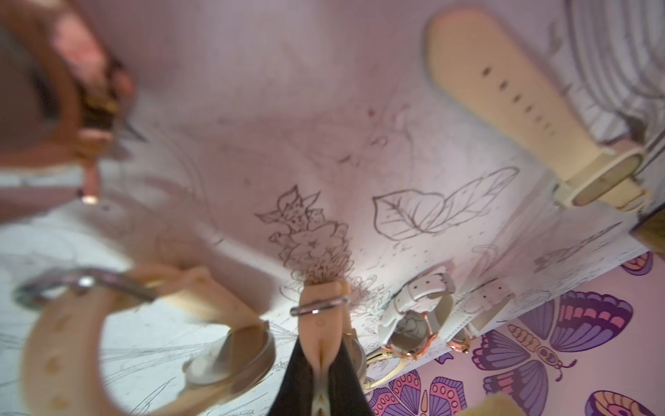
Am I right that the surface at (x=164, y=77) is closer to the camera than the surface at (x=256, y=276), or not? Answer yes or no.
Yes.
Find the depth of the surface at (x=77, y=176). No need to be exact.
2 inches.
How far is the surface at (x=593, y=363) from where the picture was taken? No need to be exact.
17 inches.
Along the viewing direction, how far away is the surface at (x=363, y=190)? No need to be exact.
3 inches.
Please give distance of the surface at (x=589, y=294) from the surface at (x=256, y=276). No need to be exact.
28 inches.
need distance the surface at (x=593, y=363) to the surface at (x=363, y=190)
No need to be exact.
27 inches.
